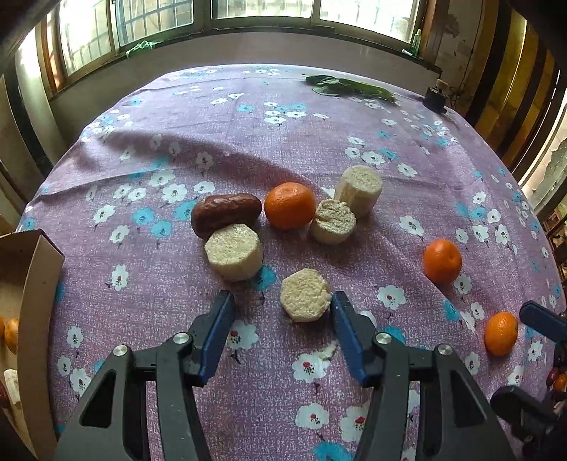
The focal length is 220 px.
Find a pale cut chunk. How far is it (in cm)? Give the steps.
Position in the image: (305, 294)
Endpoints: (289, 276), (321, 316)
Size in the image = sqrt((321 - 289)^2 + (316 - 276)^2) = 51 px
True size ≈ 2.9 cm
Depth = focal length * true size / size in the image = 220 * 2.9 / 51 = 12.5 cm
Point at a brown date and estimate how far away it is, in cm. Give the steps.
Position in the image: (225, 212)
Endpoints: (191, 223), (261, 202)
Size in the image = sqrt((261 - 191)^2 + (223 - 202)^2) = 73 px
True size ≈ 4.8 cm
Depth = focal length * true size / size in the image = 220 * 4.8 / 73 = 14.5 cm
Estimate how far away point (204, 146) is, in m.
0.182
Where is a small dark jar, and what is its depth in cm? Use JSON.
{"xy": [435, 97], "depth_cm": 35.8}
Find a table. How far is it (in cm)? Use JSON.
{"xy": [319, 142], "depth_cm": 22.3}
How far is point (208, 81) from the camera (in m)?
0.362
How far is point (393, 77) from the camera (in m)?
0.852
